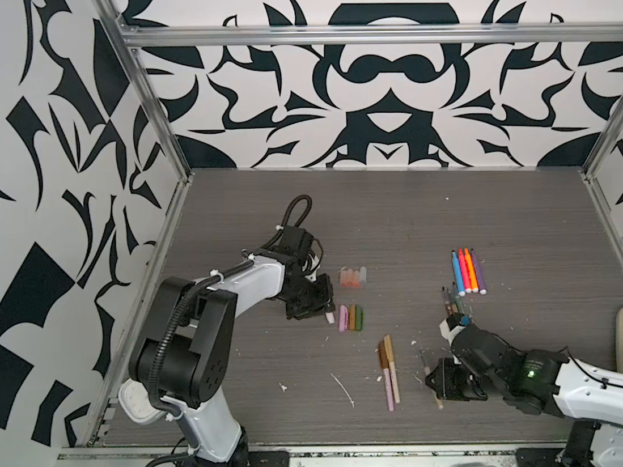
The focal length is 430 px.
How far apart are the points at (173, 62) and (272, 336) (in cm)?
67.8
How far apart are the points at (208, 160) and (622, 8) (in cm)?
110.3
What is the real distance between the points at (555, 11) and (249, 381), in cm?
101.2
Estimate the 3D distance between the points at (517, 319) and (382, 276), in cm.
31.5
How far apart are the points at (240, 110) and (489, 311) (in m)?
0.798
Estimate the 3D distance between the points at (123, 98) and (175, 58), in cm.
15.1
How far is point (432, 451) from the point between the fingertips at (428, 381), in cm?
12.1
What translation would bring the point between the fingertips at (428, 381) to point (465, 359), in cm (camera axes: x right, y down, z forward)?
3.3, -9.9, -17.2
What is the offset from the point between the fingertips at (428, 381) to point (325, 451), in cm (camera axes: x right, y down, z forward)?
-19.3, 11.7, -3.0
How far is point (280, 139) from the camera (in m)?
1.195
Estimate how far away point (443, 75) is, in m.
1.054
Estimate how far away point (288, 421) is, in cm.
81.4
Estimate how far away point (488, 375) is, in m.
0.629
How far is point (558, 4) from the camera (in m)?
0.922
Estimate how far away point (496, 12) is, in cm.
93.2
